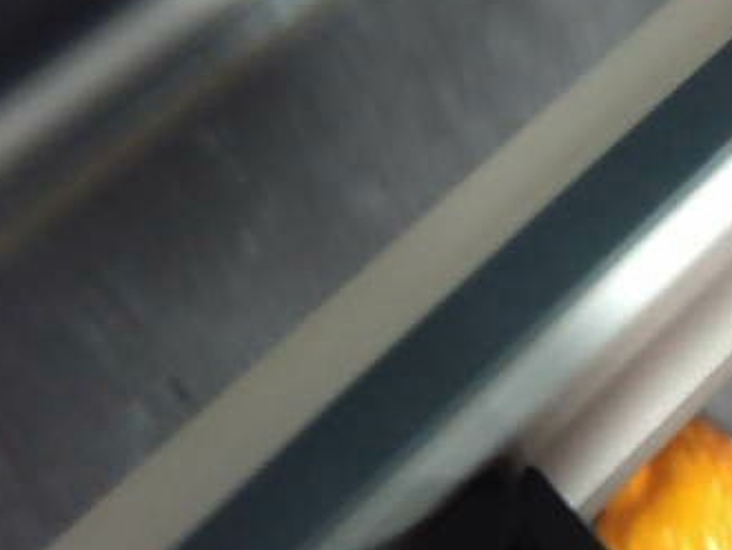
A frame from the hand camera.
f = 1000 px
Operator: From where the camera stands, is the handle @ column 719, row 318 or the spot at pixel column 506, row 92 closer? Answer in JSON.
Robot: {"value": "handle @ column 719, row 318"}
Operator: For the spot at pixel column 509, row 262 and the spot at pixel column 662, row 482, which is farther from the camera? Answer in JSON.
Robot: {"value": "spot at pixel column 662, row 482"}
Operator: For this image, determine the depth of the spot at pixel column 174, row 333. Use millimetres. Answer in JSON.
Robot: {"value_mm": 261}
